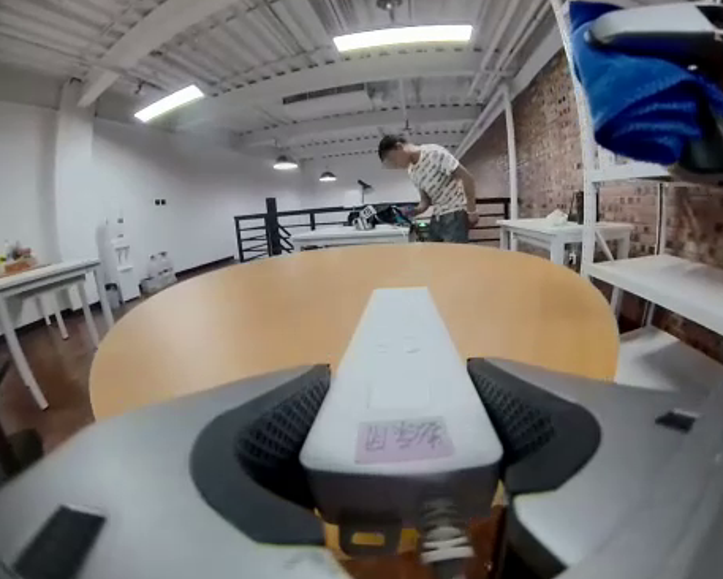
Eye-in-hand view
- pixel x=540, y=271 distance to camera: 44.7 cm.
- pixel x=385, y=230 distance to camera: 144.4 cm.
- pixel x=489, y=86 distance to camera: 225.3 cm.
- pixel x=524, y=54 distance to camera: 148.6 cm.
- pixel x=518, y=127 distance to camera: 222.9 cm.
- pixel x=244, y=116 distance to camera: 316.8 cm.
